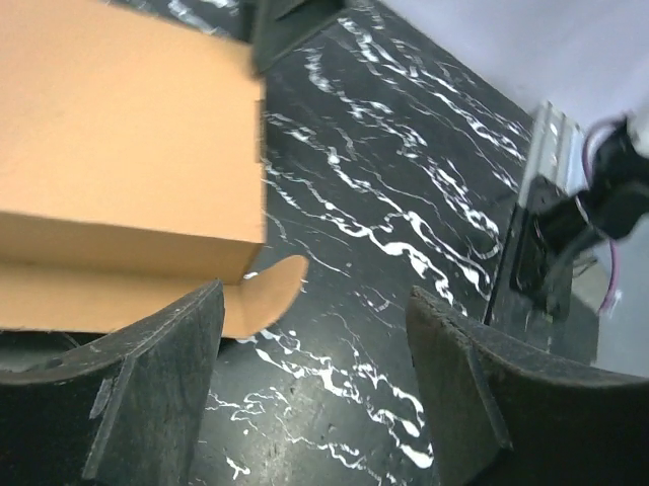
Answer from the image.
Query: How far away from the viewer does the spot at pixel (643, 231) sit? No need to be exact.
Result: 22 inches.
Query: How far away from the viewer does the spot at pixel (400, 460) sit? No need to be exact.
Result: 11 inches.
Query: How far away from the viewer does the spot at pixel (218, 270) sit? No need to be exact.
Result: 10 inches.
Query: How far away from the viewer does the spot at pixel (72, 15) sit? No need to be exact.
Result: 10 inches.
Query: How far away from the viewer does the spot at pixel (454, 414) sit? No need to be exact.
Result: 4 inches.
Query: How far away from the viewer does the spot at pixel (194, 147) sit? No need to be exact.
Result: 10 inches.
